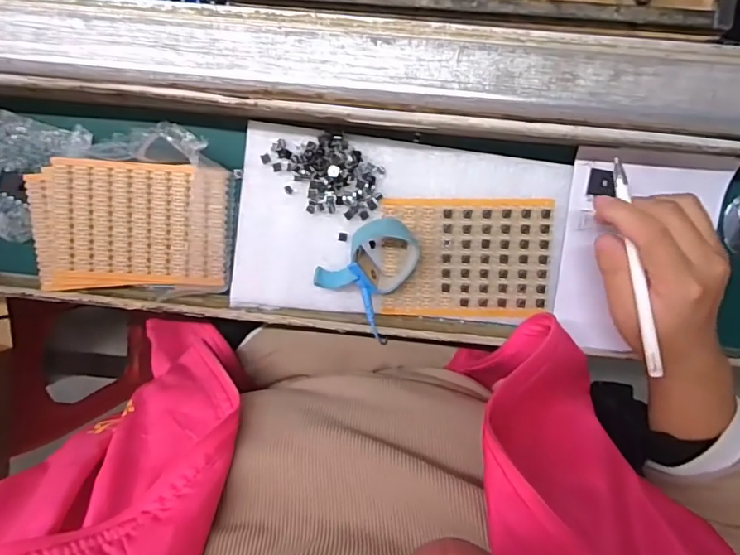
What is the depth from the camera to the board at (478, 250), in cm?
36.8
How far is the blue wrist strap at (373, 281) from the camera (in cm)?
36.0
